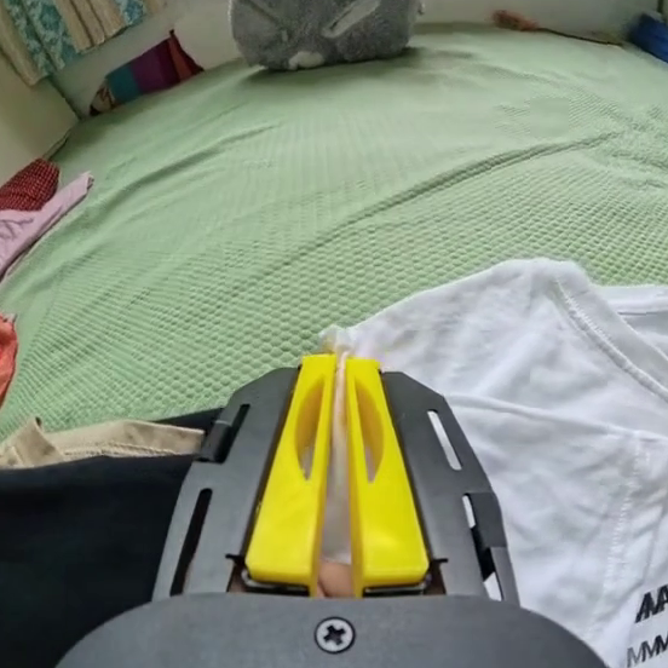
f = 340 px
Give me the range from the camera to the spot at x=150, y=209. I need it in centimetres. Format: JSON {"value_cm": 51.1}
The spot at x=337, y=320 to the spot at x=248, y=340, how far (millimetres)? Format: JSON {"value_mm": 78}
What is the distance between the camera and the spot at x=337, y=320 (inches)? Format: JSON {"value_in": 10.8}
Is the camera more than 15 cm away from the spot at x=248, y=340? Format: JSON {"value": true}
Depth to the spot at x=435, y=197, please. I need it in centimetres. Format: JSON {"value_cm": 34.5}
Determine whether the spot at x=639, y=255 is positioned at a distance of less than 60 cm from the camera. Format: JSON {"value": true}
